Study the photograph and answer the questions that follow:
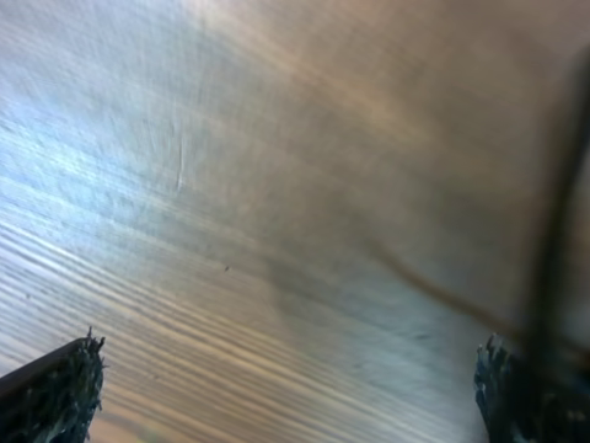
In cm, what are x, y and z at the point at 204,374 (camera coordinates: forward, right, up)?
(23.2, -5.3, -8.9)

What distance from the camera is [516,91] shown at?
14.6cm

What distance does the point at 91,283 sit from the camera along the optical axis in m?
0.204

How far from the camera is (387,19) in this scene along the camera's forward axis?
0.452 ft

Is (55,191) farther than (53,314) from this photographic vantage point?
No

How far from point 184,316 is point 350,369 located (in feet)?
0.314

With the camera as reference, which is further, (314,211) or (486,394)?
(314,211)

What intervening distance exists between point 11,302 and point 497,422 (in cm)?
23.5

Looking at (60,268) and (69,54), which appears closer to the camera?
(69,54)

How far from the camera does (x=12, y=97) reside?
0.522ft

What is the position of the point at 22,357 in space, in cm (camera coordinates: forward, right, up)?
(23.6, -16.3, -8.1)

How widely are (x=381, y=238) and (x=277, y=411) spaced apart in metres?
0.136

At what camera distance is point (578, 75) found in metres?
0.143

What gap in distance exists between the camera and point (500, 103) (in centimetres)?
14.9

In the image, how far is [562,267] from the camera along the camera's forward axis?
0.181 m

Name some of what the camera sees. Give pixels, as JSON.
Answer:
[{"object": "dark cable", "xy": [566, 185]}]

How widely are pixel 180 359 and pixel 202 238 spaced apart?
0.085m

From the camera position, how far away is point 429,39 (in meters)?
0.140
